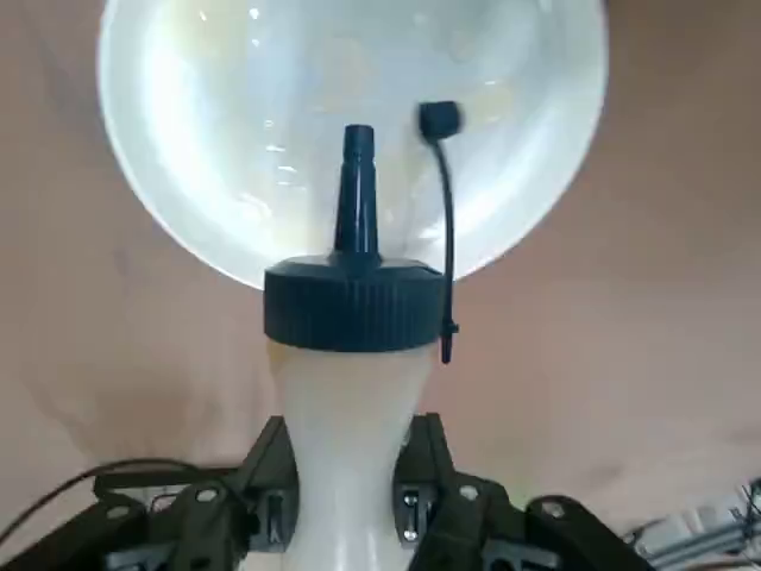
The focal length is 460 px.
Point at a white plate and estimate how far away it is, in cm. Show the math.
Position in the image: (231, 98)
Endpoints: (112, 143), (589, 143)
Span in the image = 589 - 112 = 477 px
Real span ≈ 18.3 cm
Distance from the camera = focal length * real span / span in the image = 460 * 18.3 / 477 = 17.6 cm
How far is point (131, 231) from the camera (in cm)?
21.9
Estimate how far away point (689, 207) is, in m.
0.254
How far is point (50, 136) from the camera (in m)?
0.180
